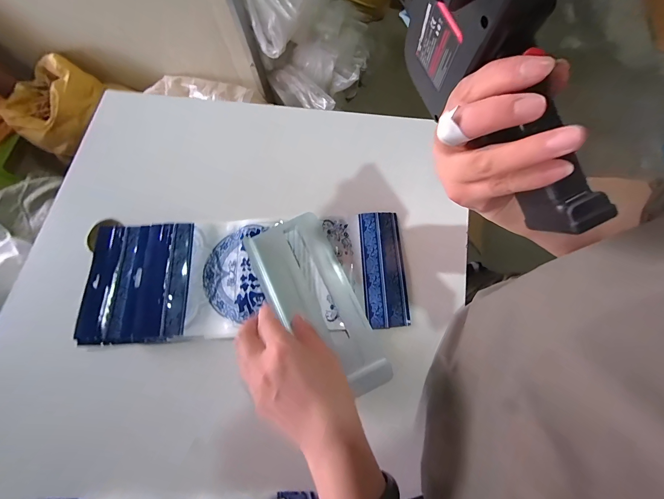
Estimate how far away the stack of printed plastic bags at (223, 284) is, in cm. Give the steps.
Edge pixels: (86, 284), (406, 278)
Actual size ~ 40.6 cm
Apparent size = sqrt((406 - 86)**2 + (284 - 278)**2) = 320 px
Focal length ~ 280 px
Depth = focal length * actual size / apparent size = 280 * 40.6 / 320 = 35.5 cm
